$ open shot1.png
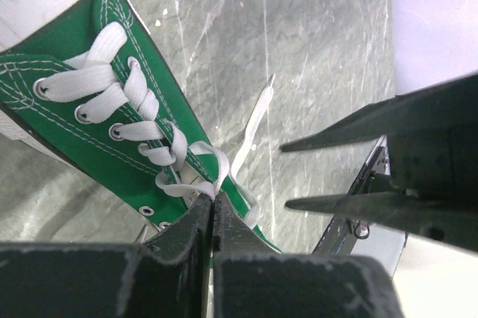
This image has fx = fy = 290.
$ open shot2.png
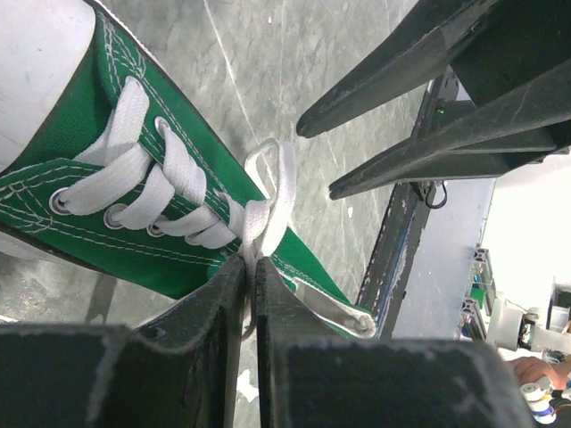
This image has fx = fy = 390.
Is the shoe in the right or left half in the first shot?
Left

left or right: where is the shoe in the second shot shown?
Left

